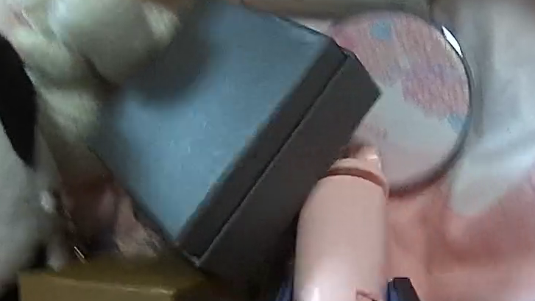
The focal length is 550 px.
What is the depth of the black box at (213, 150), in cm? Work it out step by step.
Real span ≈ 7.1 cm
Edge pixels: (164, 235), (289, 20)
Apparent span = √((289 - 164)² + (235 - 20)²) = 249 px
Distance from the camera = focal length × real span / apparent span = 550 × 7.1 / 249 = 15.7 cm
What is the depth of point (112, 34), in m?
0.166
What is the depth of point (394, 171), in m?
0.204
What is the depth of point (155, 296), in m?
0.135
